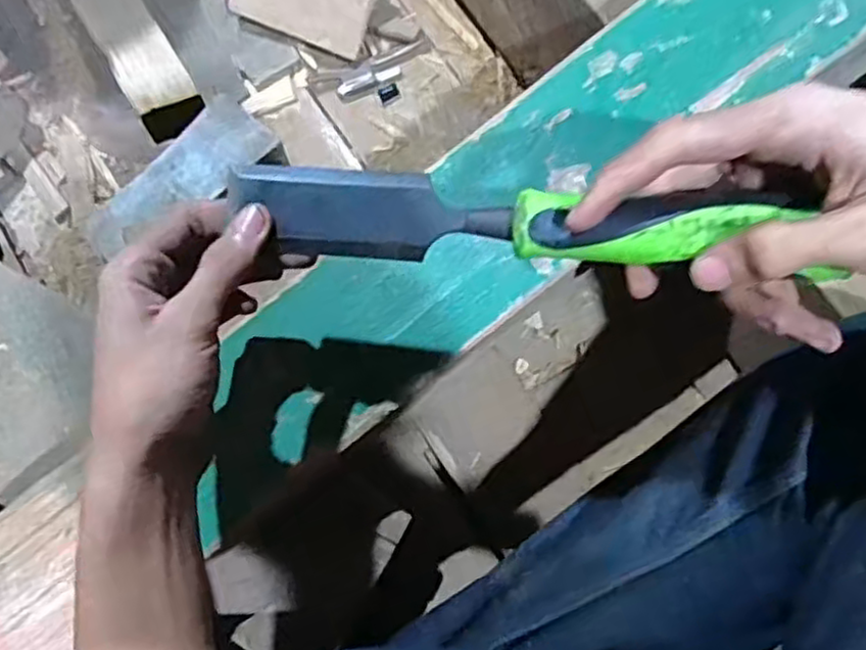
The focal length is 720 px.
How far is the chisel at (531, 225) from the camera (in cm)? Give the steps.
Opposite edges: (226, 190), (806, 217)
Physical size ~ 23.7 cm
Size in the image = sqrt((806 - 226)**2 + (217 - 190)**2) = 581 px
Depth = focal length * physical size / size in the image = 720 * 23.7 / 581 = 29.4 cm
